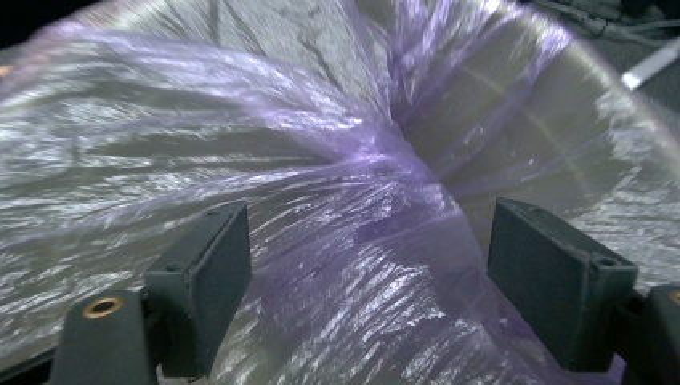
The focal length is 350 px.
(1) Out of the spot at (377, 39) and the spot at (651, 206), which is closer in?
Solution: spot at (651, 206)
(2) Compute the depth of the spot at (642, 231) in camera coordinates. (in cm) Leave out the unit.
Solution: 9.9
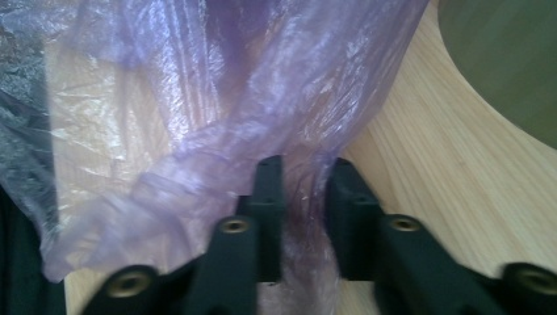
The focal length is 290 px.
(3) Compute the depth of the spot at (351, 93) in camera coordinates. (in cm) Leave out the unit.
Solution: 11.8
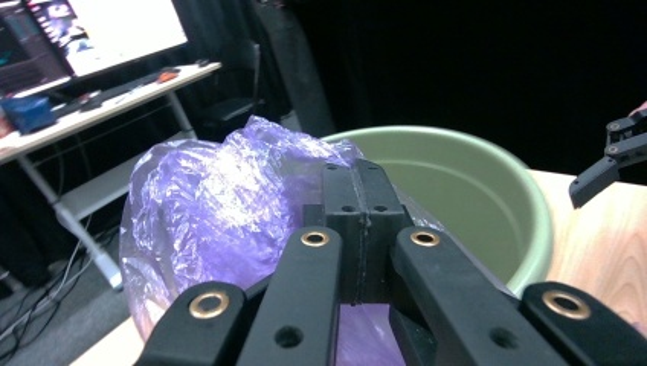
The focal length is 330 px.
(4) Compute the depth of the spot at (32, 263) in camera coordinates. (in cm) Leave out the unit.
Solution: 162.1
